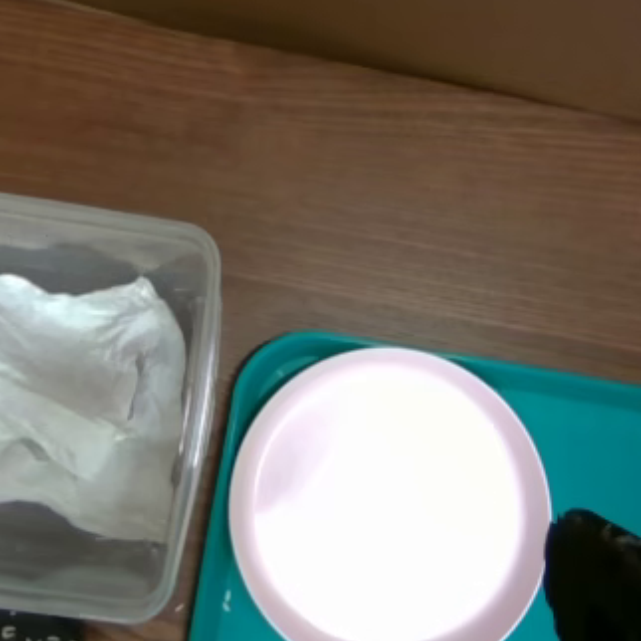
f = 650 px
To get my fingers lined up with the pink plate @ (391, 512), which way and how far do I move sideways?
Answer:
Lining my fingers up with the pink plate @ (391, 512) takes a sideways move of 92 millimeters right.
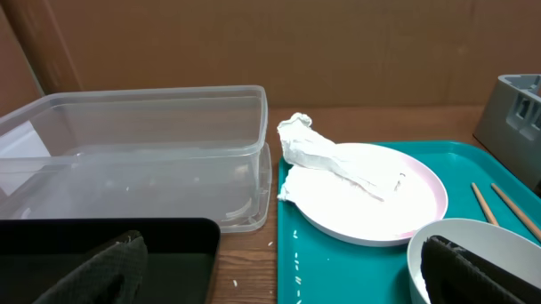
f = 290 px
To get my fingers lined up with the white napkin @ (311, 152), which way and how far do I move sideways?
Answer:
Lining my fingers up with the white napkin @ (311, 152) takes a sideways move of 35 millimeters right.
